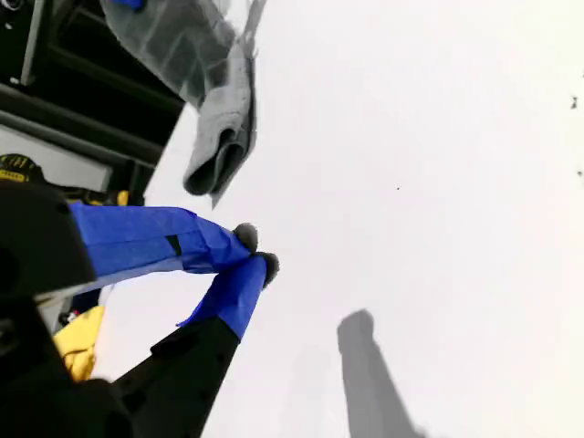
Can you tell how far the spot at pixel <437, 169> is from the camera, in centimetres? ~13.7 cm.
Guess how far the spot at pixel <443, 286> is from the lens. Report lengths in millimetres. ~121 mm.
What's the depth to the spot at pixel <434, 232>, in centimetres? ~13.0 cm.
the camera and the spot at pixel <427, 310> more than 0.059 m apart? Yes.
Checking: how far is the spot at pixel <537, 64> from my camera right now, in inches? ~4.6 in.
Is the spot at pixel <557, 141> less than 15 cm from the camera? Yes.
